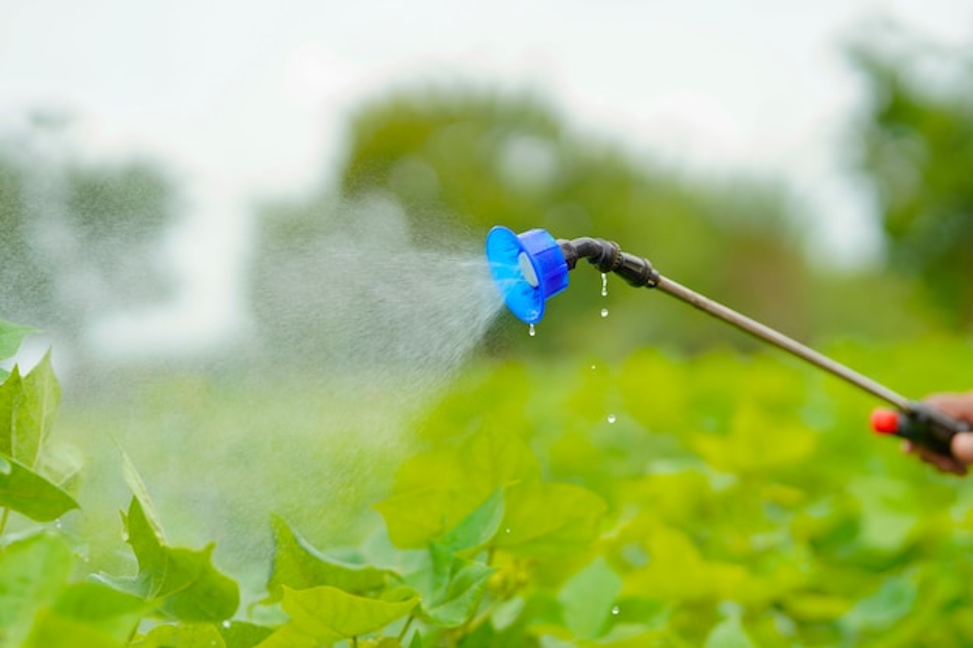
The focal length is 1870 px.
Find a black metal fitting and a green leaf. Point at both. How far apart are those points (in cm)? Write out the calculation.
Black metal fitting: pixel (610, 260), depth ≈ 148.7 cm
Green leaf: pixel (176, 575), depth ≈ 114.7 cm
Difference across the image ≈ 35.4 cm
Depth difference = 148.7 - 114.7 = 34.0 cm
Straight-line distance = sqrt(difference across the image^2 + depth difference^2) = sqrt(35.4^2 + 34.0^2) = 49.1 cm
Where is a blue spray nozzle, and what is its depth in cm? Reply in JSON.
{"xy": [526, 269], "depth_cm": 142.6}
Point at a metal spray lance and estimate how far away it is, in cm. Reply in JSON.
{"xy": [547, 278], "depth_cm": 139.9}
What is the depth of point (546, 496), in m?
1.398
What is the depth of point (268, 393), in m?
1.583
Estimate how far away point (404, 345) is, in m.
1.583
